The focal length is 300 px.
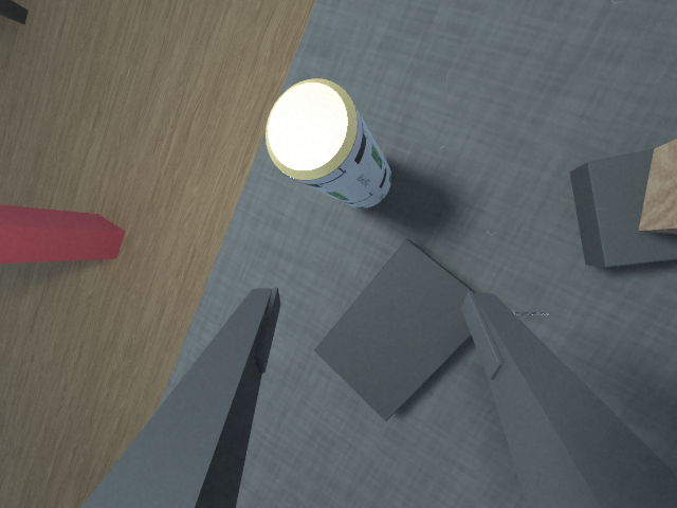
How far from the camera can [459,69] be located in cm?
25.3

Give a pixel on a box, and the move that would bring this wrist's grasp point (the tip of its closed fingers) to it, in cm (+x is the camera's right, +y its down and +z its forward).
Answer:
(398, 329), offset (3.9, 4.9, 14.8)

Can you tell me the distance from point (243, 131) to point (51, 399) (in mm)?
1986

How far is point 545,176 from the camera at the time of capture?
0.773 ft

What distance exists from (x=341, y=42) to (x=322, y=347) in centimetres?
29.1

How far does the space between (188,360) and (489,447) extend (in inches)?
12.81

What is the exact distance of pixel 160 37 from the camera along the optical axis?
144.9 cm

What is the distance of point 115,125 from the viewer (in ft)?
5.107

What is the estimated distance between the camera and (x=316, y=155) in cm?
15.2

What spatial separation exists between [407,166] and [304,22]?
1.302 metres

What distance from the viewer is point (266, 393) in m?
0.320

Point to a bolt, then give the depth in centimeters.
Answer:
(531, 313), 23.8 centimeters

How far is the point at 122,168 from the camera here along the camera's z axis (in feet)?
5.087

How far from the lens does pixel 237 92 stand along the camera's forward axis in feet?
4.335

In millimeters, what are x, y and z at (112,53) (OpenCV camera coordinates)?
(-1185, -1052, 1550)

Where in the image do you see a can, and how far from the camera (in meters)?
(327, 144), 0.150 meters

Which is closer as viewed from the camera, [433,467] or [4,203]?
[433,467]

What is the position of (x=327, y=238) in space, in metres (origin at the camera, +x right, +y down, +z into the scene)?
(-0.011, -0.015, 0.294)

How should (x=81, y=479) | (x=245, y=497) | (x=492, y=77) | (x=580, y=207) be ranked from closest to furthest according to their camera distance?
(x=580, y=207) → (x=492, y=77) → (x=245, y=497) → (x=81, y=479)

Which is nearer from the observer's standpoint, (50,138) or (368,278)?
(368,278)
